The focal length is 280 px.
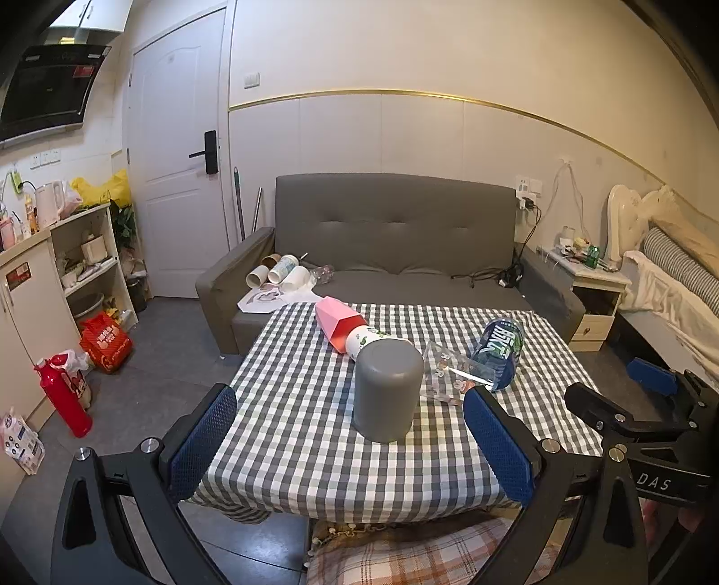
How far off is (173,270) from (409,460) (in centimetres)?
185.6

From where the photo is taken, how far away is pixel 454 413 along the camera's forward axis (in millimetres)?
308

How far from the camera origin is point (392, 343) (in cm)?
27.2

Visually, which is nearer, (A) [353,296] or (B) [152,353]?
(A) [353,296]

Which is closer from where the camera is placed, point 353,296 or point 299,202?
point 353,296

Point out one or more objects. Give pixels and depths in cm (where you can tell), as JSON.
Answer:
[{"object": "grey cup", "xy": [387, 389], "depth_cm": 23.9}, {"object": "checked tablecloth", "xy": [292, 396], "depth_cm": 33.9}, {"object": "pink carton", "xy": [337, 322], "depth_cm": 39.5}, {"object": "plaid cushion", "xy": [405, 554]}, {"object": "grey sofa", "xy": [396, 252], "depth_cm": 120.2}]

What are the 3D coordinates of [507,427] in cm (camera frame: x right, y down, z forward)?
(5.3, 4.0, 7.6)

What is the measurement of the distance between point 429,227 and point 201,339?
1247 millimetres

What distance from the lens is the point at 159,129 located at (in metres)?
1.120

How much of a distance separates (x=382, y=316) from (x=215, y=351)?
1.007 metres

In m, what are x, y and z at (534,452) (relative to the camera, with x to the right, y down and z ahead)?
(0.056, 0.044, 0.062)

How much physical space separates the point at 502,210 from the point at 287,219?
1006 mm

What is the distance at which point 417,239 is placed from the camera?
3.851 feet

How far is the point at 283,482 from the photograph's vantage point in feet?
0.755

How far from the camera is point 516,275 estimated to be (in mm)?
1101

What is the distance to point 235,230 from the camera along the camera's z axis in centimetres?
140.2

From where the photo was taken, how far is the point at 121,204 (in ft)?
3.945

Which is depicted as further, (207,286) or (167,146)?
(167,146)
